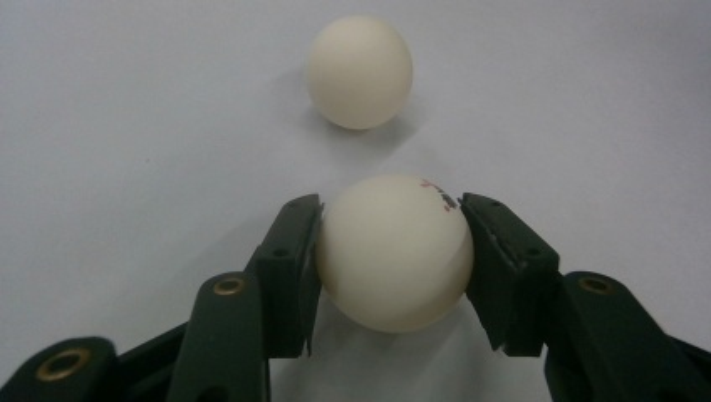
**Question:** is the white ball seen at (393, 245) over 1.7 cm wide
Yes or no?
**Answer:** Yes.

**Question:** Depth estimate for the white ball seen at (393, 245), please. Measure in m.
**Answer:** 0.066

